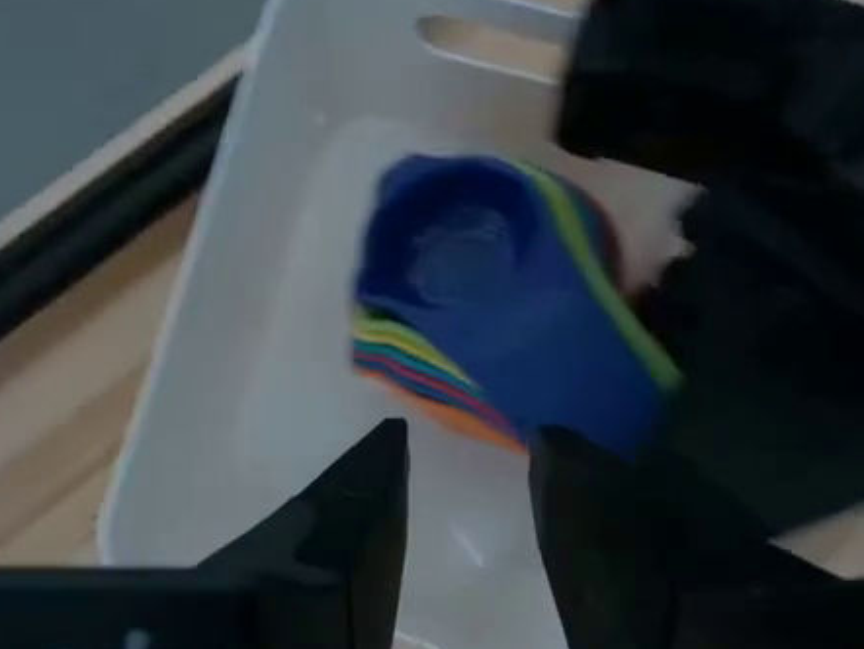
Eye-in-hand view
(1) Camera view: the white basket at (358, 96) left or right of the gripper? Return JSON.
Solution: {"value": "left"}
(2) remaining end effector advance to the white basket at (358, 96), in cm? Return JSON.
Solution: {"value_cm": 17.8}
